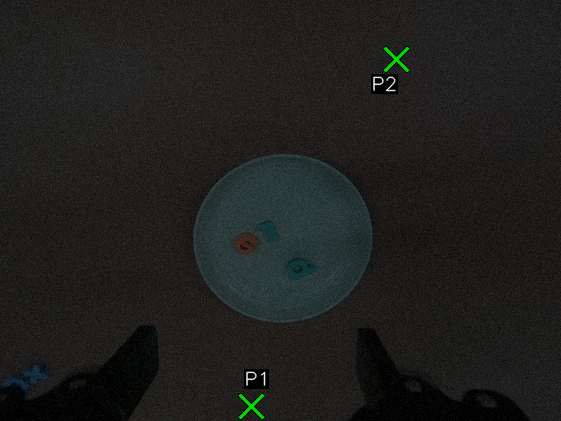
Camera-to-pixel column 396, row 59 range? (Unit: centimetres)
Approx. 35.2 cm
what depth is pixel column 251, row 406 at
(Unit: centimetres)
Approx. 46.8 cm
